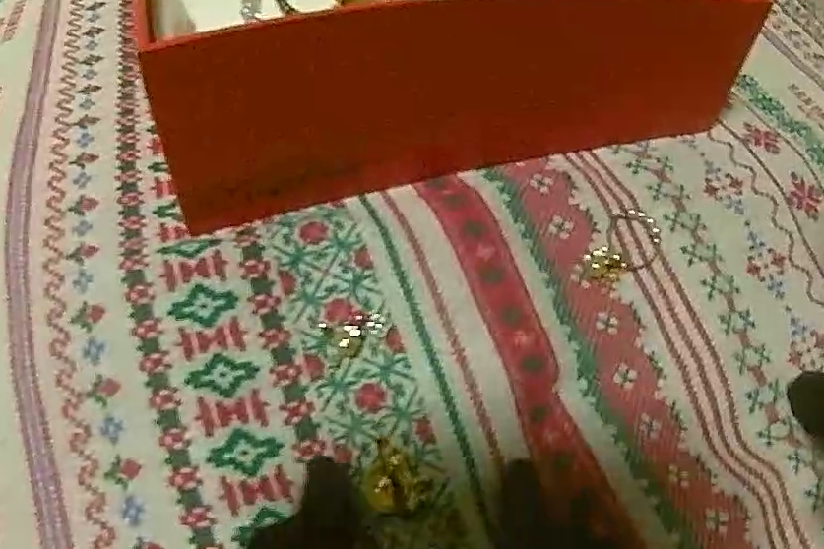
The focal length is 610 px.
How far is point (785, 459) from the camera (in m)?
0.131
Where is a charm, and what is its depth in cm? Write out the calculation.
Pixel: (392, 487)
Edge pixels: (373, 459), (411, 513)
Span in the image = sqrt((411 - 373)**2 + (513 - 459)**2) = 66 px
Actual span ~ 1.4 cm
Distance = focal length * actual span / span in the image = 610 * 1.4 / 66 = 12.9 cm
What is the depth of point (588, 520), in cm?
12.1
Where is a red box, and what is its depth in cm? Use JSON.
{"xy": [304, 109], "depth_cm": 12.7}
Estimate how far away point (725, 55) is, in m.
0.159
